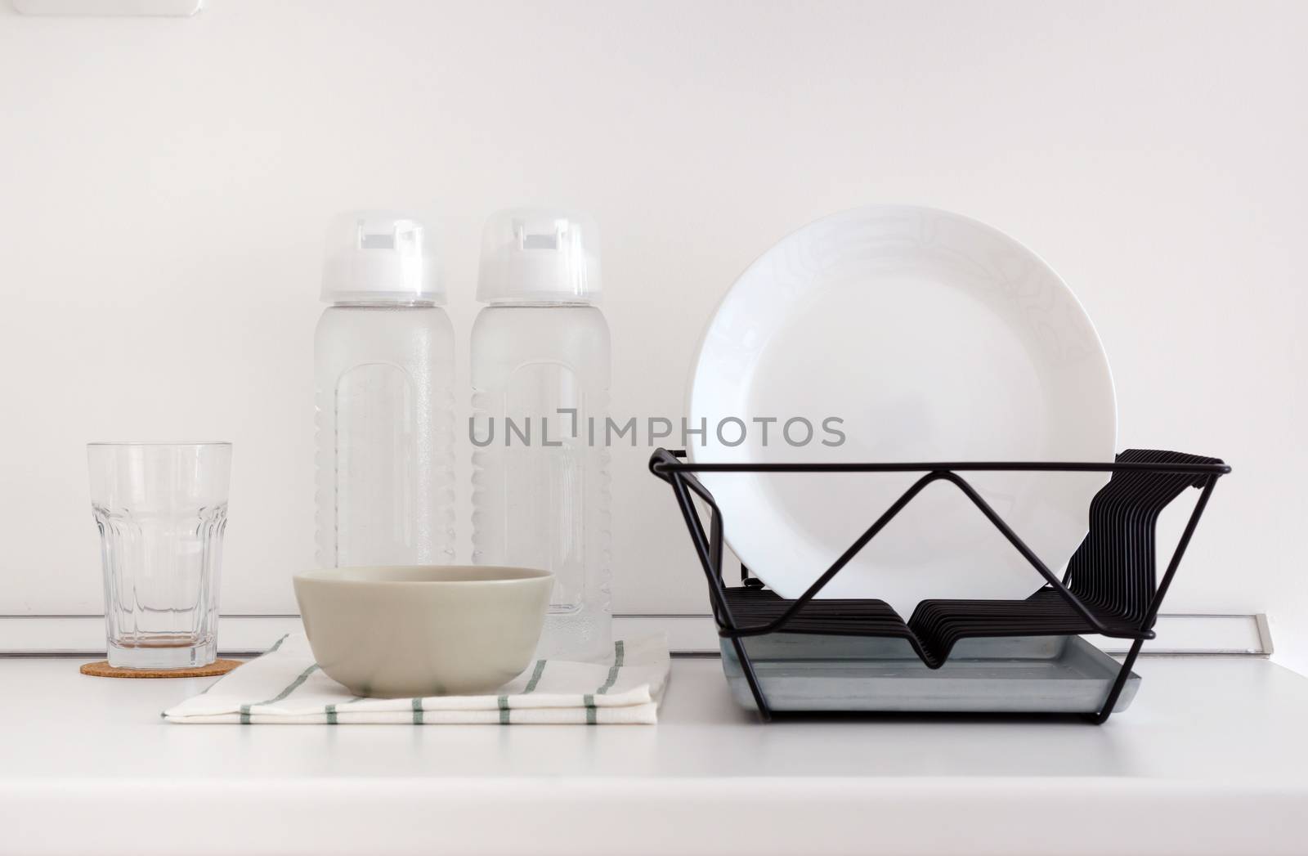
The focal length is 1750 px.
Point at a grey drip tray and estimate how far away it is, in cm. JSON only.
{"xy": [922, 685], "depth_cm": 94.5}
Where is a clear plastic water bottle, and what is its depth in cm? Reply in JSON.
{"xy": [544, 418], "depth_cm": 113.4}
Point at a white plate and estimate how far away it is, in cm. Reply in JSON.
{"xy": [900, 394], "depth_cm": 111.2}
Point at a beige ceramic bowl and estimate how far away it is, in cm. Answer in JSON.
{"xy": [423, 626], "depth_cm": 94.8}
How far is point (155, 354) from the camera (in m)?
1.24
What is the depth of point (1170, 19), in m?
1.24
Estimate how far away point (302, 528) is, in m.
1.24
